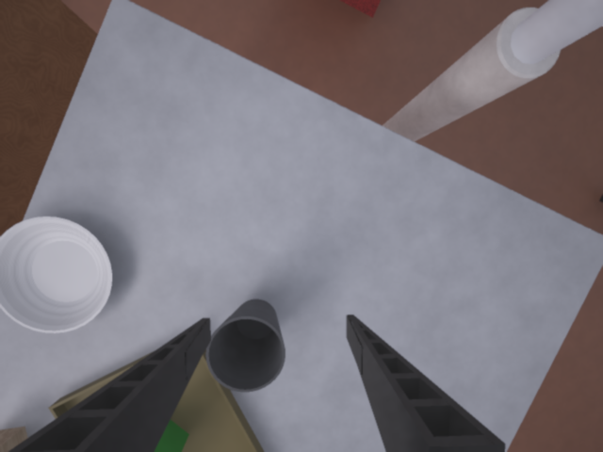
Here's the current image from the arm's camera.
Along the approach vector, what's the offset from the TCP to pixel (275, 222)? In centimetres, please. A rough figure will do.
20
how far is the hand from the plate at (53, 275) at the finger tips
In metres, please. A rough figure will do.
0.37
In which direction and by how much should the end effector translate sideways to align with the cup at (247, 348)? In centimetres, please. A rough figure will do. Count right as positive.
-5
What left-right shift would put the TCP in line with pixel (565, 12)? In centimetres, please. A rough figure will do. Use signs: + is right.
30
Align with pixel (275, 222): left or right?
left
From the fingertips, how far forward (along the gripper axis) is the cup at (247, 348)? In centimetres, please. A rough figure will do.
17
